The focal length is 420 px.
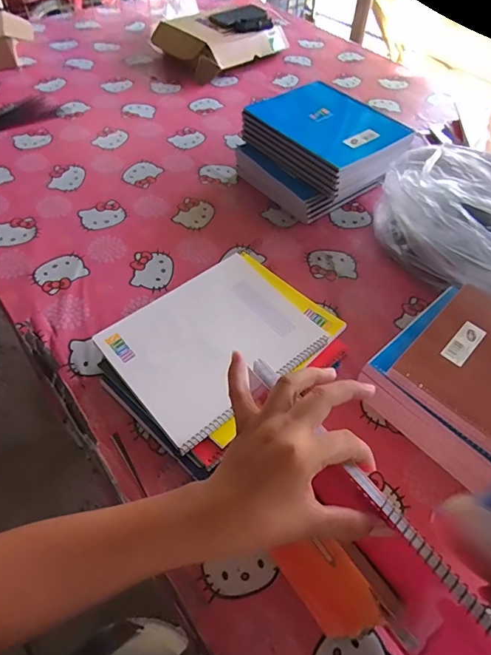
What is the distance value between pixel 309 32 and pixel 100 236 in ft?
3.653

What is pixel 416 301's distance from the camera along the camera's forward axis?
66.6 cm

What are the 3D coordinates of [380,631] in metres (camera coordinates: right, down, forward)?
(0.132, 0.296, 0.411)

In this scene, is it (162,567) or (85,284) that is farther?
(85,284)

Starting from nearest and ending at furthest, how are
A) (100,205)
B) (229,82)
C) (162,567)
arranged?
(162,567)
(100,205)
(229,82)

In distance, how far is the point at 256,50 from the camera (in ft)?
3.740

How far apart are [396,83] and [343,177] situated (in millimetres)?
663

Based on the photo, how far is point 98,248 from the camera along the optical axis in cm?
71.6

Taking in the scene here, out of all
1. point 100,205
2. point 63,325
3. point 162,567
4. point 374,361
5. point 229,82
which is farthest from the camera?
point 229,82

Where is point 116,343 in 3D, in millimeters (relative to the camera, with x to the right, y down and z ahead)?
(-171, 21, 555)

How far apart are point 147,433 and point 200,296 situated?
7.65 inches

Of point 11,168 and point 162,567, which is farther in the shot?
point 11,168

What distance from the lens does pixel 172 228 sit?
0.758 meters

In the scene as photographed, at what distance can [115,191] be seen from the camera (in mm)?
819

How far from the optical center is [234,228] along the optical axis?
2.499ft

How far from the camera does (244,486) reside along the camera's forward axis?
0.266 meters

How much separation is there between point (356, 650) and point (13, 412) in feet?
4.933

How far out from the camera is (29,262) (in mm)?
691

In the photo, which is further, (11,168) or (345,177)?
(11,168)

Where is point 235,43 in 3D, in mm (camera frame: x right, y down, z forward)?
(-26, -753, 1109)

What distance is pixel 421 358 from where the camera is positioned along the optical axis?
0.510 metres

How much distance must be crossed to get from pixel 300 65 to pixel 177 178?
0.633 metres

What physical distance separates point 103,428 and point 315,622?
1.025ft
